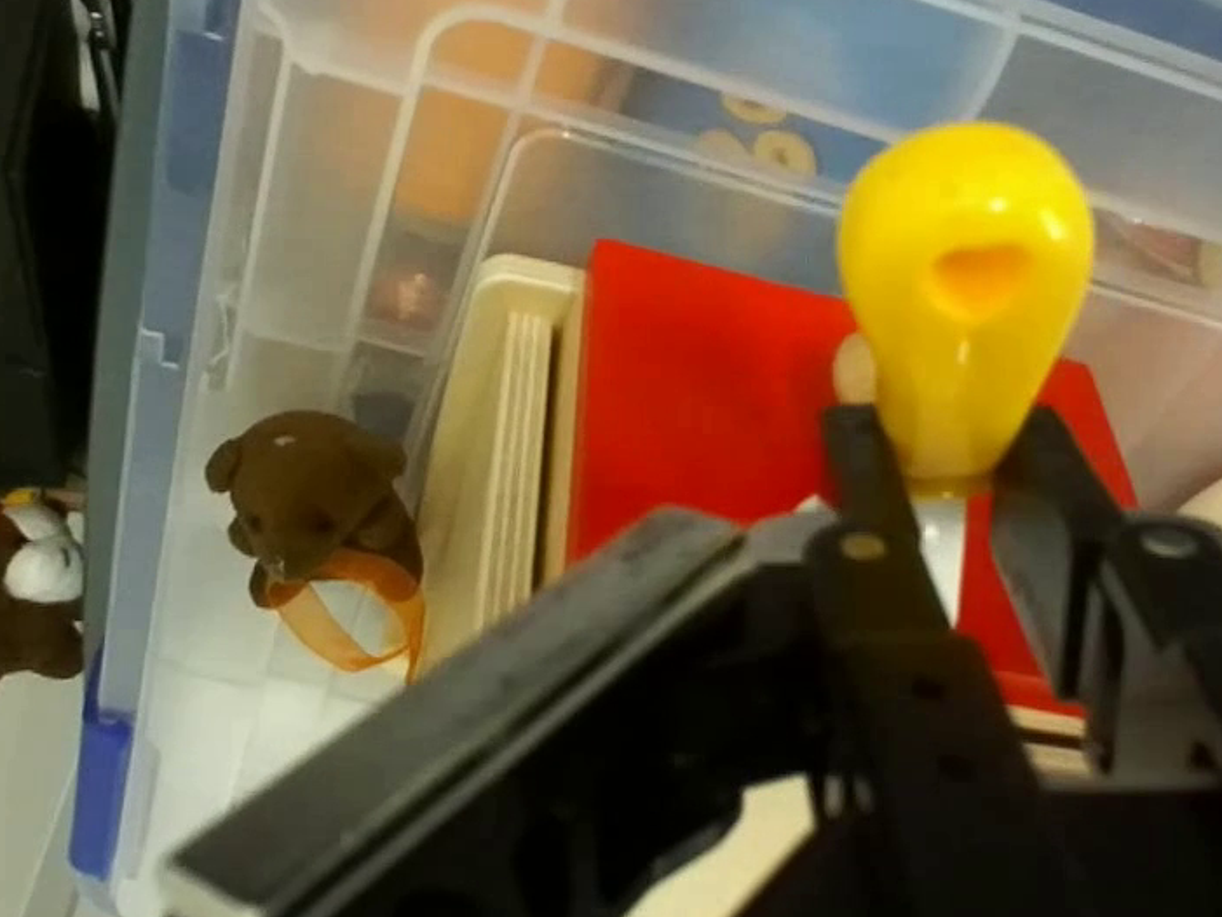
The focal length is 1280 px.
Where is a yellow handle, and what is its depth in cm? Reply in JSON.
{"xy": [966, 222], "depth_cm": 14.0}
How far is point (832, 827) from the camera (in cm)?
9.1
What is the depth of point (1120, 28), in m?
0.246
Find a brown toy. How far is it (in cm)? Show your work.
Pixel: (13, 631)
Edge pixels: (12, 502), (12, 672)
Size in pixels = 672 - 502 = 170 px
True size ≈ 6.3 cm
Distance from the camera = focal length × true size / size in pixels = 1280 × 6.3 / 170 = 47.4 cm
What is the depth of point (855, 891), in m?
0.084
